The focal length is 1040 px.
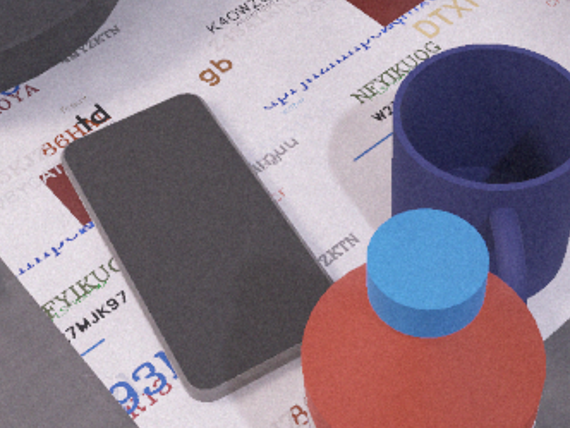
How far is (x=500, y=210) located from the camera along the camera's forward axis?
14.53 inches

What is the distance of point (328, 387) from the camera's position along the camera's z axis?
11.11 inches

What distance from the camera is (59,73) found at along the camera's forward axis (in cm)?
52.4

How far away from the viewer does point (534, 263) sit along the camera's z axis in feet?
1.328

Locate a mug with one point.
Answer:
(495, 140)

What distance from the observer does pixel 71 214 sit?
46.8cm

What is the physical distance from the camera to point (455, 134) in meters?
0.444

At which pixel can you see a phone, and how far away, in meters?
(198, 243), 0.443 meters

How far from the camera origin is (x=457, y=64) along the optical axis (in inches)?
16.14

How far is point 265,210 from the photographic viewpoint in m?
0.451
